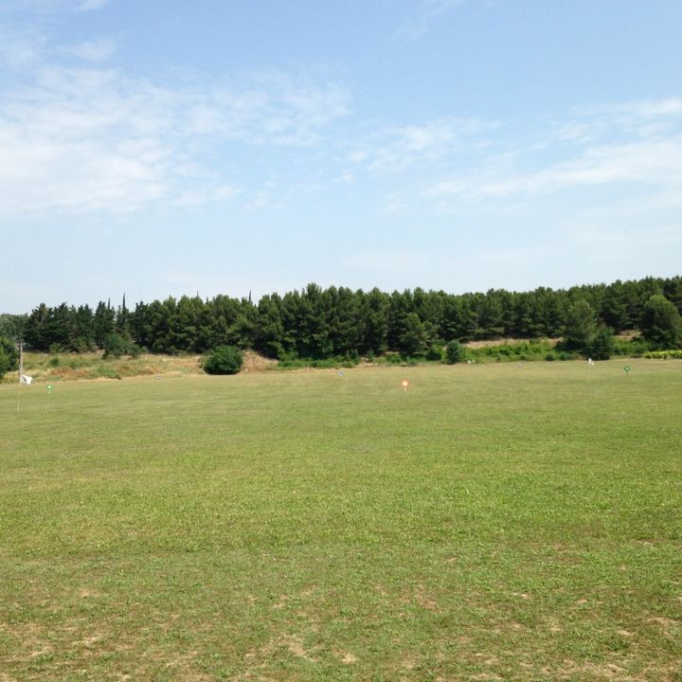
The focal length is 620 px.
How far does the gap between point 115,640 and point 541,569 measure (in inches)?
214

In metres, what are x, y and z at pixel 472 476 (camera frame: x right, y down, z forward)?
(3.02, 3.13, 14.35)

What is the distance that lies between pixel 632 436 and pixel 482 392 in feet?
63.4

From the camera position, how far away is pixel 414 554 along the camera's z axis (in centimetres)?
921

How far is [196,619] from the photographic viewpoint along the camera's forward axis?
7.08 metres

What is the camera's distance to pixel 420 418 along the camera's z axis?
86.7 ft

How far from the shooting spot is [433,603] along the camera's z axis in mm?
7367

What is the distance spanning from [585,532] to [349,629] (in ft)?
16.6

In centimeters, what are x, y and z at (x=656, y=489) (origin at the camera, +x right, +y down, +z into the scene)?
(645, 303, 1273)

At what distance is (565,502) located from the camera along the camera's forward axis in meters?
11.9

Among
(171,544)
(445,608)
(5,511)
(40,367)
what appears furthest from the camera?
(40,367)

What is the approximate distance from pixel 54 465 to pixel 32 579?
9656 millimetres

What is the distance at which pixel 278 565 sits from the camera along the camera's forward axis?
8922 millimetres

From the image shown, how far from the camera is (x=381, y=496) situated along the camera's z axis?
42.1 feet

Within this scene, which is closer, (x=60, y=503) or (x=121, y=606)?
(x=121, y=606)

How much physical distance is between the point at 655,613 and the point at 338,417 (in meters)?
21.2

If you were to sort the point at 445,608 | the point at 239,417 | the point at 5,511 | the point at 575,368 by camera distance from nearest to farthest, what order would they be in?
the point at 445,608 → the point at 5,511 → the point at 239,417 → the point at 575,368

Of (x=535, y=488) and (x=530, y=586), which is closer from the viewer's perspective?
(x=530, y=586)

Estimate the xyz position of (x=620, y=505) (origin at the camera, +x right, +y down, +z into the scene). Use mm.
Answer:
(5208, 3058, 11602)

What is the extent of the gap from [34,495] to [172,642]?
8866 millimetres

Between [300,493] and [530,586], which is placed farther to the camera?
[300,493]

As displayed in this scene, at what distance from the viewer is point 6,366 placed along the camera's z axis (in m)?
69.8

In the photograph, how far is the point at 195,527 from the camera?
11.0 metres
